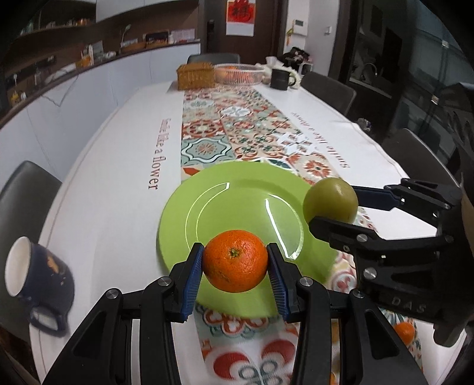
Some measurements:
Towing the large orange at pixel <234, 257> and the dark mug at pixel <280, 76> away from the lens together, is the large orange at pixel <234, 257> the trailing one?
yes
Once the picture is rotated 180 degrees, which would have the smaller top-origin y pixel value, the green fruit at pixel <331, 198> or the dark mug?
the green fruit
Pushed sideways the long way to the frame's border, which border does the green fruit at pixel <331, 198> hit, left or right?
left
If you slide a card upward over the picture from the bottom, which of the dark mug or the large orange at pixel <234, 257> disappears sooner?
the large orange
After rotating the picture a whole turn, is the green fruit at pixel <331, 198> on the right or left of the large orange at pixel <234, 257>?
right
